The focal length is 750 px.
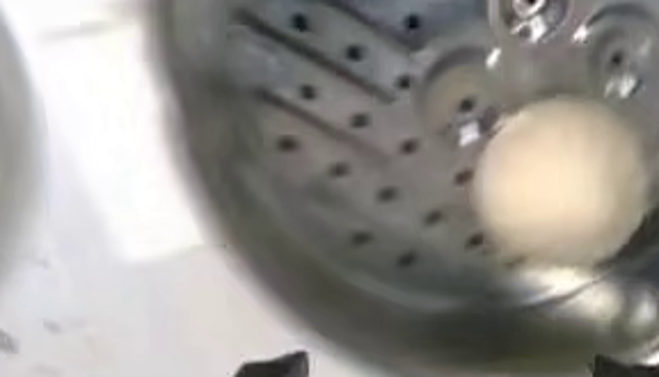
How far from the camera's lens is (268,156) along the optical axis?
0.323 m

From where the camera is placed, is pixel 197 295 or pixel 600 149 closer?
pixel 600 149

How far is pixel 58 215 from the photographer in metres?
0.462

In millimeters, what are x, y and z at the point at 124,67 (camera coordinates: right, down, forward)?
(-62, -38, 242)

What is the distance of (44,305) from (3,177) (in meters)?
0.084

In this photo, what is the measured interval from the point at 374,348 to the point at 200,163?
0.091 meters

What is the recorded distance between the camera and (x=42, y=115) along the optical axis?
0.441 meters

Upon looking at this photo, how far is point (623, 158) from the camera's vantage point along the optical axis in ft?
0.982

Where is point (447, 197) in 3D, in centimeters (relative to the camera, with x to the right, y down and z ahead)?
(5.5, 0.4, 34.0)

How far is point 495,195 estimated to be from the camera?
12.60 inches

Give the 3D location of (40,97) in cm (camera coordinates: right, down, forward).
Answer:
(-15.9, -5.1, 43.8)

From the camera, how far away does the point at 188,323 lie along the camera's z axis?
499 millimetres

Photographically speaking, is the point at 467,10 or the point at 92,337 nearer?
the point at 467,10

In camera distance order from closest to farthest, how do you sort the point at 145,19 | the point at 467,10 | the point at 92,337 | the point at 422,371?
the point at 145,19, the point at 422,371, the point at 467,10, the point at 92,337

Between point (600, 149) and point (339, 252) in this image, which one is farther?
point (339, 252)

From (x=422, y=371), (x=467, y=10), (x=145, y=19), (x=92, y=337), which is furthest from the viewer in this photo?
(x=92, y=337)

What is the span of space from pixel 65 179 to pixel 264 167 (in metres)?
0.181

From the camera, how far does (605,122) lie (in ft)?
0.998

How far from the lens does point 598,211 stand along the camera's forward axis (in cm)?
30.0

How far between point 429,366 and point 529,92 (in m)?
0.130

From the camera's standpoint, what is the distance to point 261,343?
512 mm

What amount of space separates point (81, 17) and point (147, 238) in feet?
0.674

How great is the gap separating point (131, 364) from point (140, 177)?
27.8 centimetres
